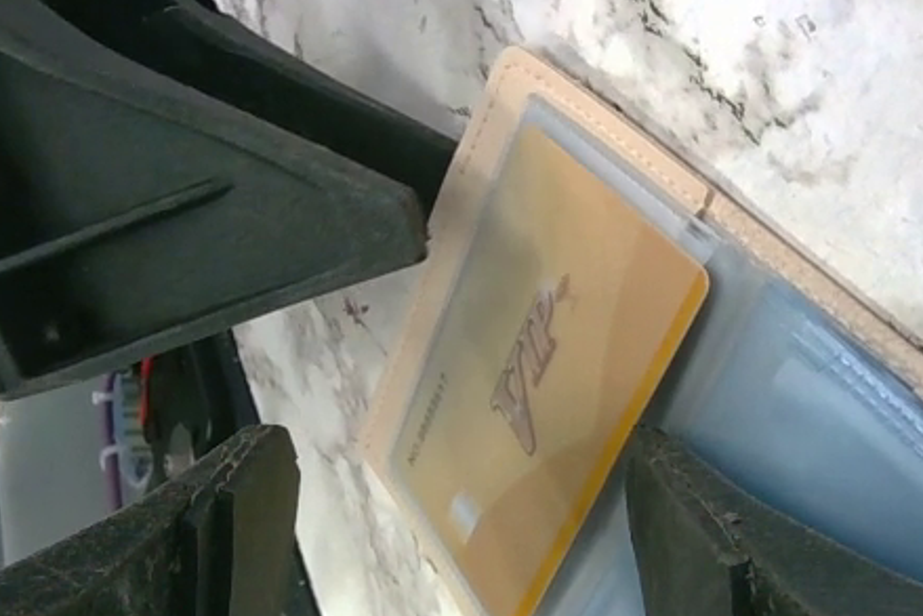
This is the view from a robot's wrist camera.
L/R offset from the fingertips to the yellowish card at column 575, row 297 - right: 20 mm
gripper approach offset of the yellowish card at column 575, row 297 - 28 mm
